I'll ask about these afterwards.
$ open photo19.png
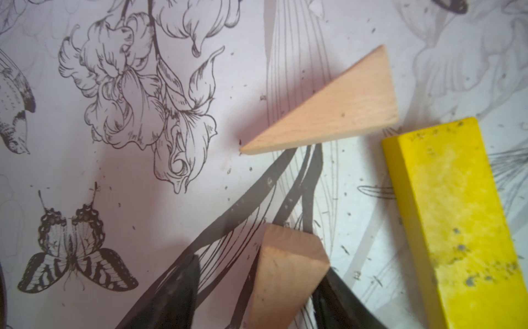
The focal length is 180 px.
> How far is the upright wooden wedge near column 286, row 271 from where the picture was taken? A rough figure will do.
3 in
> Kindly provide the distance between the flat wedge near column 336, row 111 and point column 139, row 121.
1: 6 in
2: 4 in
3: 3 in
2
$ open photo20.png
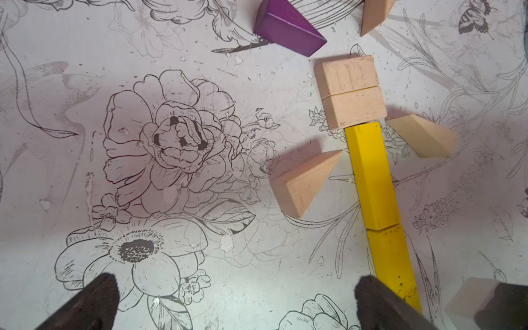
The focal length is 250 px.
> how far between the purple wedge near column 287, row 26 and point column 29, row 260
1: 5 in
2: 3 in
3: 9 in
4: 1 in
3
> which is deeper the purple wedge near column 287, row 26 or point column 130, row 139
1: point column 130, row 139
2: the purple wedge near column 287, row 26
2
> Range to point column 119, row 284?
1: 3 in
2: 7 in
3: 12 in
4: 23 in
2
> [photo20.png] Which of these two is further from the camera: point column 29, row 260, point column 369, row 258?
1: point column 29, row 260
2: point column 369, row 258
2
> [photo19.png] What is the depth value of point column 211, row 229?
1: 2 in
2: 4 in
2
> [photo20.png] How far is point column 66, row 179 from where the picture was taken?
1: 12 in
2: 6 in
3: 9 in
2
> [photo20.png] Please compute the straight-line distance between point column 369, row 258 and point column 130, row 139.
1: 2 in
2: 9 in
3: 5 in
2
